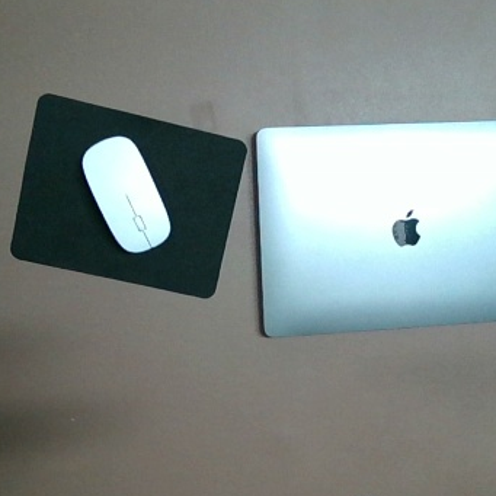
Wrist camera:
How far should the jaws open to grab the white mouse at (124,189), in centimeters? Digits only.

5.5

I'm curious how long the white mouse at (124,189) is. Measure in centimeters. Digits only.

11.0

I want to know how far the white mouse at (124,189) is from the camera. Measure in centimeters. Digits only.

53.6

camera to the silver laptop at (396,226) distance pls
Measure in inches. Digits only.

22.8

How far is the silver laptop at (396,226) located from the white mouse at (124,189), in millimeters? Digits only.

277

